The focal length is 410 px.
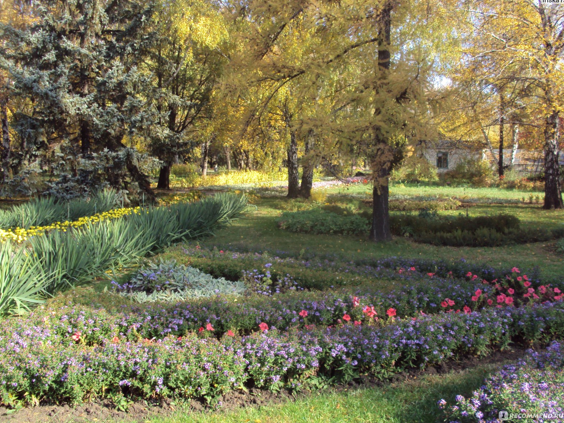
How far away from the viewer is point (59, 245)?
5217mm

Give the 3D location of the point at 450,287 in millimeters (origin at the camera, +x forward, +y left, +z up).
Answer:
(4730, -1957, -882)

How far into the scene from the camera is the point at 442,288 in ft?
15.6

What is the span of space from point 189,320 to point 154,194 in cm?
1099

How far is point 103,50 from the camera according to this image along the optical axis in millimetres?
13764

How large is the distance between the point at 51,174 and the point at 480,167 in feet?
76.8

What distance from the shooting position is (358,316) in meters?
4.14

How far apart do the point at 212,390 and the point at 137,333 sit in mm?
1116

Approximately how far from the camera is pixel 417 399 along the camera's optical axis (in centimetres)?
292

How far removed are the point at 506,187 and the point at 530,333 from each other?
21.2 m

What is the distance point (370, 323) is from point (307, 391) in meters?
1.13

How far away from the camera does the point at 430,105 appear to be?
7.53 metres

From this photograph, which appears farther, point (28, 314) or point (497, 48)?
point (497, 48)

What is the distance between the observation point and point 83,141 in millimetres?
14558

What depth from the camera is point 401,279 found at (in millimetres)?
5308

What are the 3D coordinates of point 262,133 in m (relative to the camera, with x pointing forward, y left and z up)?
(10.82, 0.52, 2.07)

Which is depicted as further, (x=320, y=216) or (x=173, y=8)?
(x=173, y=8)

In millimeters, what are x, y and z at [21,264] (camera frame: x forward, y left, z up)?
(4565, 2916, -591)

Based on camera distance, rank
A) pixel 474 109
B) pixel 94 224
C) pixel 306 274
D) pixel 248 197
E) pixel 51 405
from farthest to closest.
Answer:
pixel 248 197 > pixel 474 109 > pixel 94 224 > pixel 306 274 > pixel 51 405

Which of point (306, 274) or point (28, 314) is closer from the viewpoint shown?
point (28, 314)

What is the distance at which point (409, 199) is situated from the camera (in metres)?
15.9

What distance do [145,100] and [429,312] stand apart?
1267 cm

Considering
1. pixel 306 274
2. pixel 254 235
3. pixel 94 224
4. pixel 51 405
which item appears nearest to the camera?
pixel 51 405
